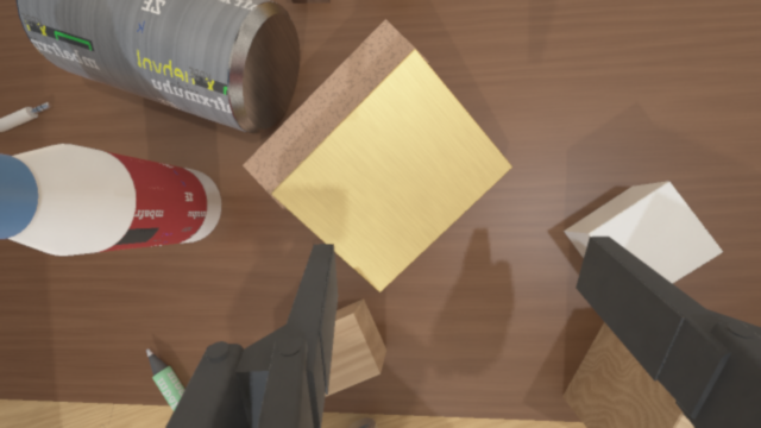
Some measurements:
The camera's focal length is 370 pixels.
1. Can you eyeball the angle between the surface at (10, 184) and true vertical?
approx. 0 deg
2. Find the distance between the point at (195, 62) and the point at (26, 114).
approx. 16 cm
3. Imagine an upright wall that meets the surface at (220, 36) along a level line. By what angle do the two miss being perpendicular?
approx. 2 deg
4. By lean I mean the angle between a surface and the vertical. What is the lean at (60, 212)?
approx. 24 deg
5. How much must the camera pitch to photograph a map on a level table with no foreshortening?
approx. 7 deg
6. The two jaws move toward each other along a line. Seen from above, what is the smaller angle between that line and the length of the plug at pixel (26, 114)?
approx. 18 deg
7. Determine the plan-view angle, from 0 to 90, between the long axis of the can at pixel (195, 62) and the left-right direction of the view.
approx. 19 deg
